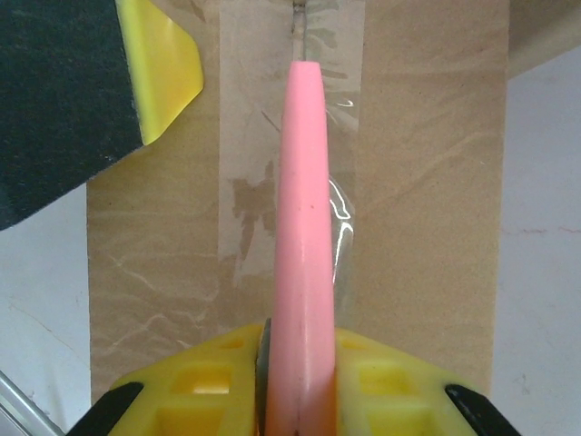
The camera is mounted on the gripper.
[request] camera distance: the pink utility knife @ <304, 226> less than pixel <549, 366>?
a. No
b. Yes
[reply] b.
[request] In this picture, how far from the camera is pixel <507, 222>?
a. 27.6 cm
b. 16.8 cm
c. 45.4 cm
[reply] a.
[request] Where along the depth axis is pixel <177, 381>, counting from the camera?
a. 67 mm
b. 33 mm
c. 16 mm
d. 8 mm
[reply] a.
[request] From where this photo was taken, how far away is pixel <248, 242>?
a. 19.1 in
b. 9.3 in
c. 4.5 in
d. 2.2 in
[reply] c.
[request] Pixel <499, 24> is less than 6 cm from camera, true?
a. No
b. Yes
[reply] a.
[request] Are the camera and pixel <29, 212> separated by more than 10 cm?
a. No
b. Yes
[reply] a.
